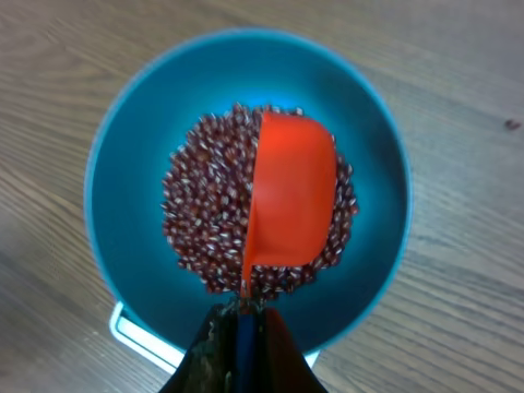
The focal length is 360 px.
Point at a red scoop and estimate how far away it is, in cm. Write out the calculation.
Pixel: (289, 191)
Edges: (284, 265), (303, 117)
Apparent size = √((303 − 284)² + (265 − 117)²) = 149 px
Real size ≈ 5.5 cm
Distance from the camera = focal length × real size ÷ apparent size = 360 × 5.5 ÷ 149 = 13.3 cm
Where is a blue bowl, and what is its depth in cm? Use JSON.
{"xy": [127, 164], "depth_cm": 21.5}
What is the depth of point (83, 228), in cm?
30.8
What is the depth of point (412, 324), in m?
0.249
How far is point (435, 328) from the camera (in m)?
0.246
